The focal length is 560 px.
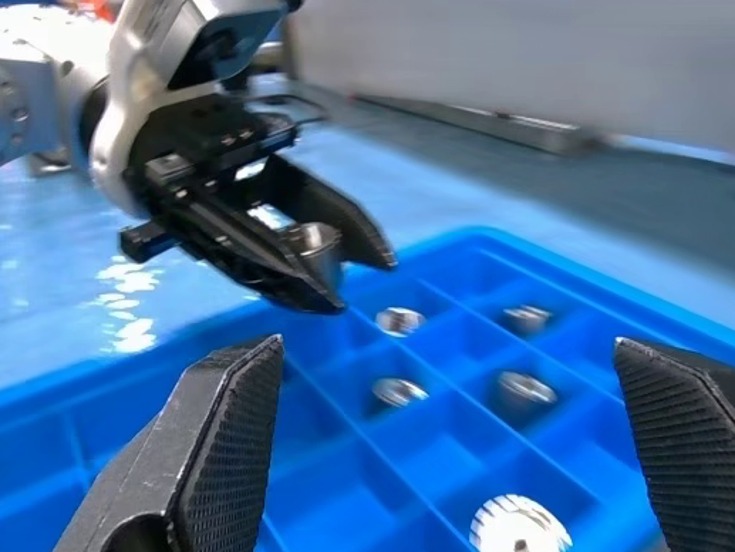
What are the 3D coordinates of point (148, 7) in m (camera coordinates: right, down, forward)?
(-0.079, -0.097, 0.208)

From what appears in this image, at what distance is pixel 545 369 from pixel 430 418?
6.9 cm

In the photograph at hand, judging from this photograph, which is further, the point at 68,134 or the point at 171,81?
the point at 68,134

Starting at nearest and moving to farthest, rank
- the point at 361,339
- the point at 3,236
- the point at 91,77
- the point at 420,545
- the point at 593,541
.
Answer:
the point at 593,541, the point at 420,545, the point at 91,77, the point at 361,339, the point at 3,236

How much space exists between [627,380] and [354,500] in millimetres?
174

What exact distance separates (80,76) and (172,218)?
0.281ft

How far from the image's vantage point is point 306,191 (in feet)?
0.860

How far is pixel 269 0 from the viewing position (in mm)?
214

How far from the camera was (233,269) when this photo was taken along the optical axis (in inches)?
9.07

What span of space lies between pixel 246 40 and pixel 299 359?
171mm

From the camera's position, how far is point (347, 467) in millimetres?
248

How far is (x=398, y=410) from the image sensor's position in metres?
0.263

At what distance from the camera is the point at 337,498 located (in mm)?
244

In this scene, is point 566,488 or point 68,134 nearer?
point 566,488

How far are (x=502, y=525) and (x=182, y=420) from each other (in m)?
0.180

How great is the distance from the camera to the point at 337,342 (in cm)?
33.5

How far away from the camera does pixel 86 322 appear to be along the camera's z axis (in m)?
0.438

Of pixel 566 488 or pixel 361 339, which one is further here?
pixel 361 339

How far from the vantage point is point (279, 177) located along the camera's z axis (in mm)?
267

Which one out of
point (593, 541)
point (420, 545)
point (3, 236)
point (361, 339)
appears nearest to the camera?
point (593, 541)

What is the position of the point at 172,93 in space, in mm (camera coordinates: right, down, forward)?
(-80, -75, 237)

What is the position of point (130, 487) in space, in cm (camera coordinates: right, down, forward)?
(-2.7, 2.4, 6.3)
